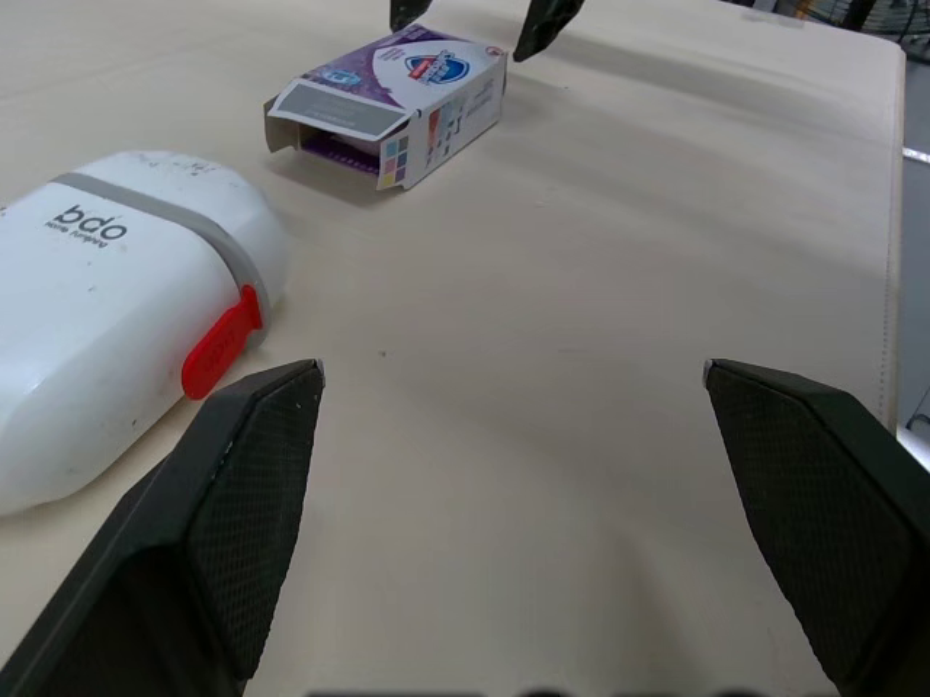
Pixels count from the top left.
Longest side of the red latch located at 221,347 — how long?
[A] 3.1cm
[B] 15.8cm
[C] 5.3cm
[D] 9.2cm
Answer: A
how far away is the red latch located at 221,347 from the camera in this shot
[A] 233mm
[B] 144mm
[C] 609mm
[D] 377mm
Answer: B
